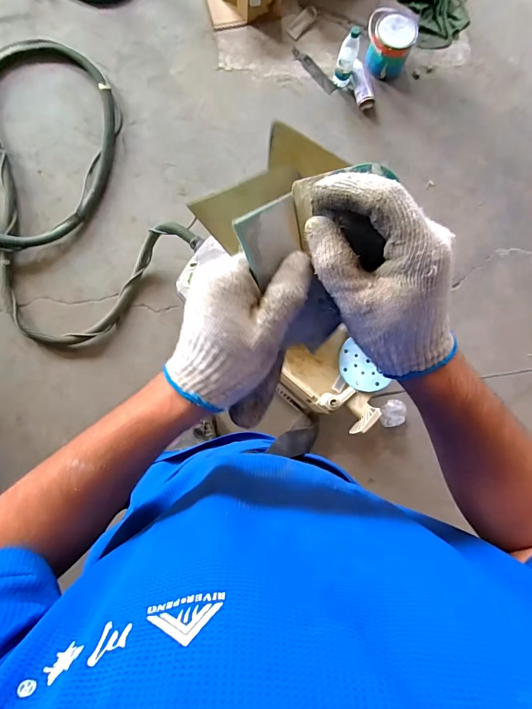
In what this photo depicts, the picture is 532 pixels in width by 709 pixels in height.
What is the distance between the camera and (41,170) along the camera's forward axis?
144.4 centimetres

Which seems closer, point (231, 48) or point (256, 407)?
point (256, 407)

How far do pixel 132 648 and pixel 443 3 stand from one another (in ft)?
7.45

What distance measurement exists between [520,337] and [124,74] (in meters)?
1.79

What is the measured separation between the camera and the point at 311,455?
0.45 m

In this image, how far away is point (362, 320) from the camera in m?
0.25

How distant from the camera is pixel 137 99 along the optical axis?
1483 millimetres

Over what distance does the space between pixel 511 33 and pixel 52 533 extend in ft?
7.63

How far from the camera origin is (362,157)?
1503 millimetres

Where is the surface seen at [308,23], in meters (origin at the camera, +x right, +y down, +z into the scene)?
(0.171, -1.326, 1.572)

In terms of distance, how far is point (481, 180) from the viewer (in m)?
1.54

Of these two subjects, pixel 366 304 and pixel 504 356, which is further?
pixel 504 356

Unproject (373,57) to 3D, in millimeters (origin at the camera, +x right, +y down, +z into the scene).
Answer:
(409, -1133, 1497)

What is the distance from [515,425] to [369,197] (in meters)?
0.21

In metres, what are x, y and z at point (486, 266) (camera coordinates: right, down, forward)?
(0.803, -0.320, 1.432)

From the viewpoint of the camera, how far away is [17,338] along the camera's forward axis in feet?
4.53

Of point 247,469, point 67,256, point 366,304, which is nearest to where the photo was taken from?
point 366,304

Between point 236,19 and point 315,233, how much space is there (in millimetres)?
1815

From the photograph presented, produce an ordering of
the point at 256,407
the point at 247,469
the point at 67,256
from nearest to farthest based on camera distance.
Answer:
the point at 256,407
the point at 247,469
the point at 67,256

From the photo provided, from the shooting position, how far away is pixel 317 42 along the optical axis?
5.136 feet

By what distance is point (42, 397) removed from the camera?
1.36 m

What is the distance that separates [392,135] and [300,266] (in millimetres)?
1583
